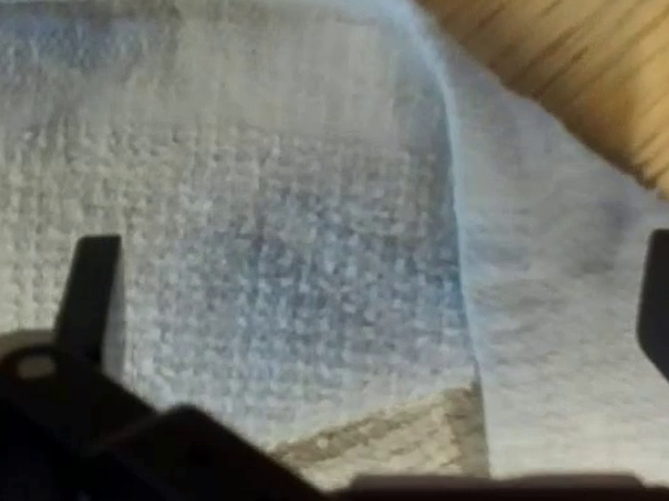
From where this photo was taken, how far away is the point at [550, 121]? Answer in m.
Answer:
0.182 m
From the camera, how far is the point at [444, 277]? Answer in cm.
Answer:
18.5 cm
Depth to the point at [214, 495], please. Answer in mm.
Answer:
87 mm
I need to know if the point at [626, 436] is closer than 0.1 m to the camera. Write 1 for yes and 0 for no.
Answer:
0
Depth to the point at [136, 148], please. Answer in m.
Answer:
0.182 m
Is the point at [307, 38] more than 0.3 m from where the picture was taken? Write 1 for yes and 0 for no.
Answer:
0
